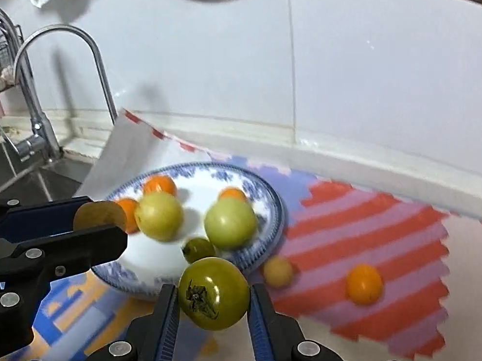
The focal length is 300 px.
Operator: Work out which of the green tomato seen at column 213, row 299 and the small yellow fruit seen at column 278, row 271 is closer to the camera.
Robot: The green tomato
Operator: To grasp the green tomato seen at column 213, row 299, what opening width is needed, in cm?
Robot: 2.8 cm
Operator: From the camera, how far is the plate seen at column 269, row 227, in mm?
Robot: 290 mm
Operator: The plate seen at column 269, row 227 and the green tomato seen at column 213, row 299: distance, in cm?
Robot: 19.6 cm
